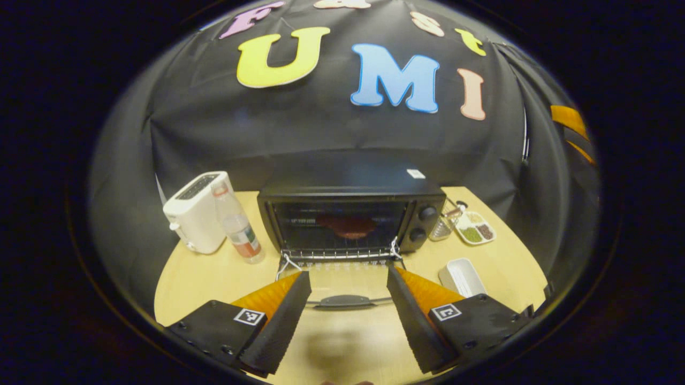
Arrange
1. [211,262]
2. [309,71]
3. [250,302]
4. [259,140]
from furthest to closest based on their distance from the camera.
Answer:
1. [259,140]
2. [309,71]
3. [211,262]
4. [250,302]

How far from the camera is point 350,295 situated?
0.925 feet

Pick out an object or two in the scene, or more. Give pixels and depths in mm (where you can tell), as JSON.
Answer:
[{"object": "small glass jar", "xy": [444, 224]}, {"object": "electric oven", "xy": [350, 214]}, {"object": "empty white tray", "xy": [461, 276], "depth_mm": 291}, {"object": "clear bottle", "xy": [236, 224]}]

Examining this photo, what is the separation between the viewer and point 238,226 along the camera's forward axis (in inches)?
11.30

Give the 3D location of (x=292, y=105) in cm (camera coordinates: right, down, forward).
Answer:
(-16.6, -33.8, 47.9)

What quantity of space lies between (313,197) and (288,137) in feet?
1.25

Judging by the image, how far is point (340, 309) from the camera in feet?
0.84

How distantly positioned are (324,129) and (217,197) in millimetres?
423

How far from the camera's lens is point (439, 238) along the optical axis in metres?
0.41

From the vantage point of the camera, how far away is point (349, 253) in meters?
0.35

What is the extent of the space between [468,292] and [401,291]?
0.33 meters

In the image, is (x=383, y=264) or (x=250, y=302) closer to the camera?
(x=250, y=302)

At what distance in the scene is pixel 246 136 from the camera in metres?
0.51

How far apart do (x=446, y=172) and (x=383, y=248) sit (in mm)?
554

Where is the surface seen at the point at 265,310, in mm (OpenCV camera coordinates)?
(-46, 76, 70)

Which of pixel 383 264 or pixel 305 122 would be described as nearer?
pixel 383 264

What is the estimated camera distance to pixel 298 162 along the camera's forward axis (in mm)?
411

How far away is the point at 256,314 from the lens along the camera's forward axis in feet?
0.20
